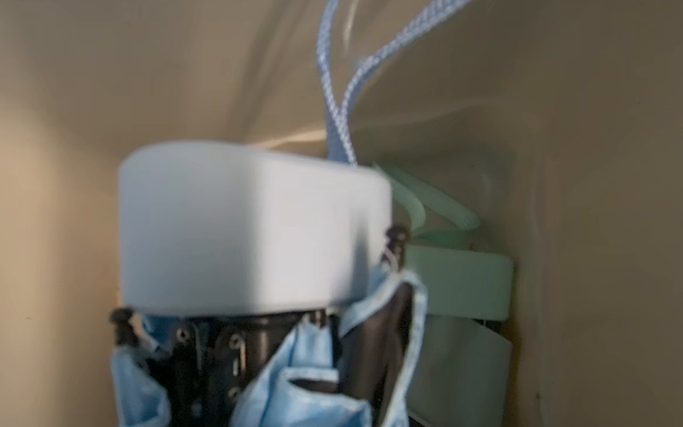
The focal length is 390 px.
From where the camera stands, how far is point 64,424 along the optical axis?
121 mm

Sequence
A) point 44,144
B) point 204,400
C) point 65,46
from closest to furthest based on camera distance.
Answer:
point 204,400, point 65,46, point 44,144

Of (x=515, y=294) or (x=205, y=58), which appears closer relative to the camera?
(x=205, y=58)

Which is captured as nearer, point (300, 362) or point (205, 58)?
point (300, 362)

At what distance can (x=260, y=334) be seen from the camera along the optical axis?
0.062 metres

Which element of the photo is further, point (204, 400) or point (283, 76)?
point (283, 76)

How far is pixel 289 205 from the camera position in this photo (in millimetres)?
64

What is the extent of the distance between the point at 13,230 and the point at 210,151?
0.108 meters

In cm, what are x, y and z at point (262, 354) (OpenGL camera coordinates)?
(-1.3, -2.2, -6.1)

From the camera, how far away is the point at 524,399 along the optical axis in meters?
0.156

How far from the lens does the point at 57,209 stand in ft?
0.430

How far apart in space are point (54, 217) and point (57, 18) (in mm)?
68

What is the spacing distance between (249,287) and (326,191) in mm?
20

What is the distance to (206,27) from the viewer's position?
4.20 inches

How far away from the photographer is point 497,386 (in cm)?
15.4

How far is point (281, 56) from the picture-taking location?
0.396 ft

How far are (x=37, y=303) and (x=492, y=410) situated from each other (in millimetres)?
172

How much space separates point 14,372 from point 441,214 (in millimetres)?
173

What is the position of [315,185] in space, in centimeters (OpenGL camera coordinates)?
(-0.5, 0.4, -6.8)

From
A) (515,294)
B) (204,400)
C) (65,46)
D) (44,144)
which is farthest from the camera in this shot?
(515,294)

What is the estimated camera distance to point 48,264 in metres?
0.125

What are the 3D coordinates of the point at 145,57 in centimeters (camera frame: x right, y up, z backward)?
(-5.7, 4.2, -11.2)

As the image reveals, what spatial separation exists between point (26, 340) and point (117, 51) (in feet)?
0.314
